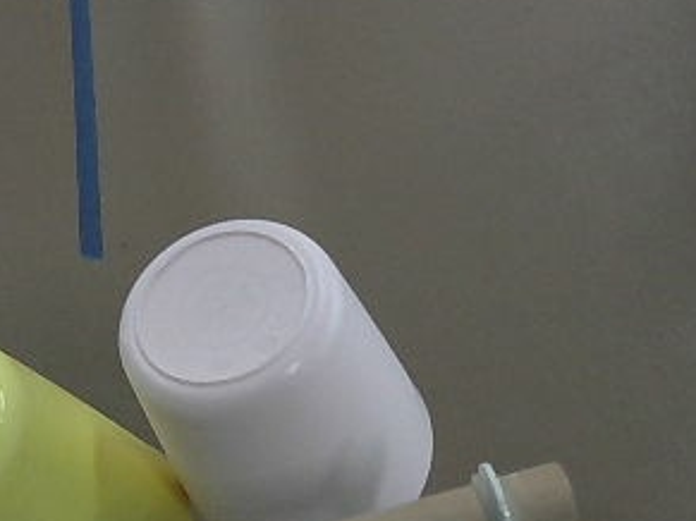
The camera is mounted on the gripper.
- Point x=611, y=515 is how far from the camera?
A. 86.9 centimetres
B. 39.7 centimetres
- B
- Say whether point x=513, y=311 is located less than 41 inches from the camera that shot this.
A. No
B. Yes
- B
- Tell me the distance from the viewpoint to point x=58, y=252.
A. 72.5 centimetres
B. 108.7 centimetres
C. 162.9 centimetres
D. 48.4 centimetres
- D
